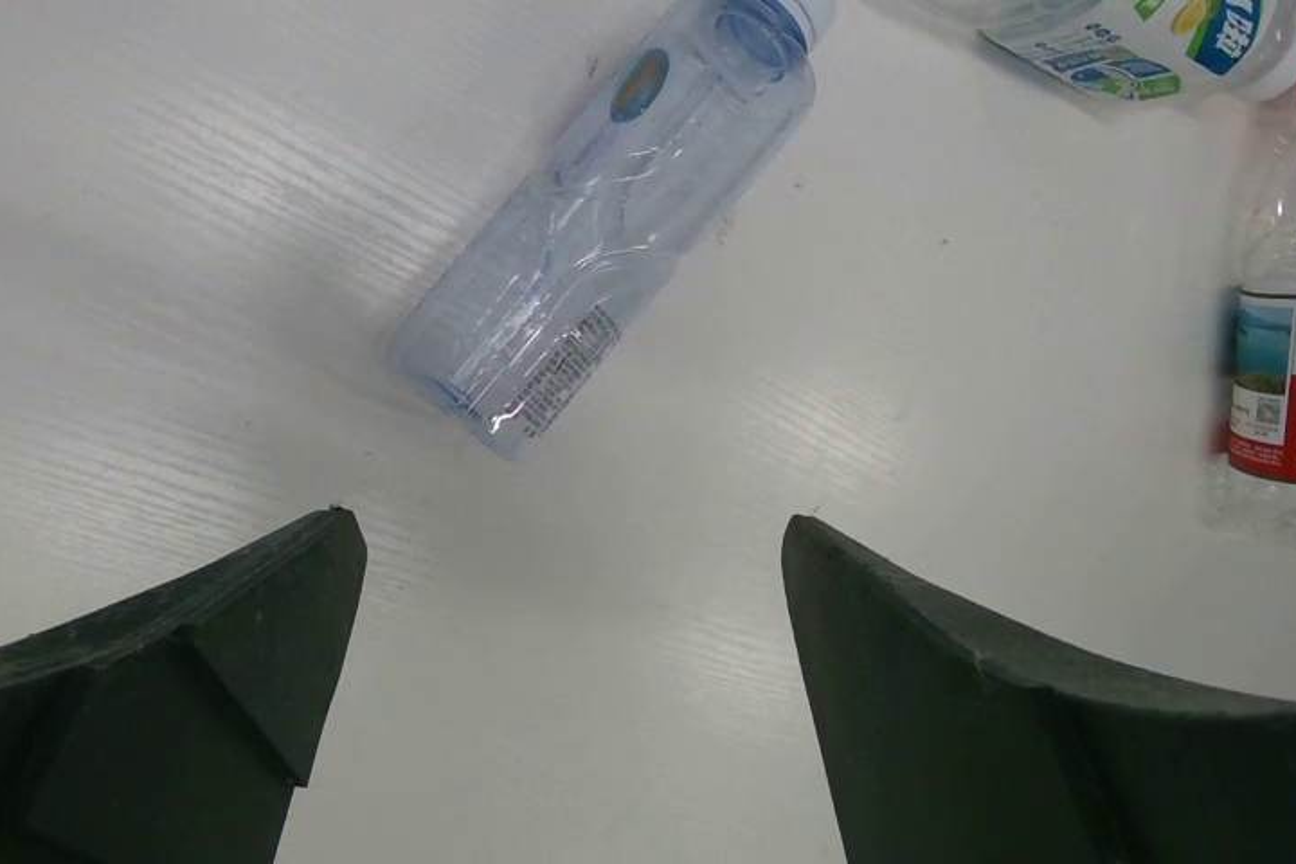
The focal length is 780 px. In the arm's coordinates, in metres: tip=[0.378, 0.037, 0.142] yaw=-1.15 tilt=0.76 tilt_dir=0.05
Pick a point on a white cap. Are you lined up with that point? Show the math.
White cap: pixel (1286, 72)
Going straight down, the gripper lands at: (484, 441)
Error right in the picture ≈ 0.328 m
Error up in the picture ≈ 0.130 m
Picture right, in the arm's axes = (cos(yaw), sin(yaw)) = (cos(-1.15), sin(-1.15)) = (0.408, -0.913)
Picture up, in the arm's axes = (-sin(yaw), cos(yaw)) = (0.913, 0.408)
Move = error right * picture right + error up * picture up = 0.328 * (0.408, -0.913) + 0.130 * (0.913, 0.408) = (0.253, -0.246) m
Goal = tip + move = (0.378, 0.037) + (0.253, -0.246) = (0.631, -0.209) m
Length of the move = sqrt(0.253^2 + (-0.246)^2) = 0.353 m
Lined up (within 0.02 m)? 0.353 >= 0.02, so no
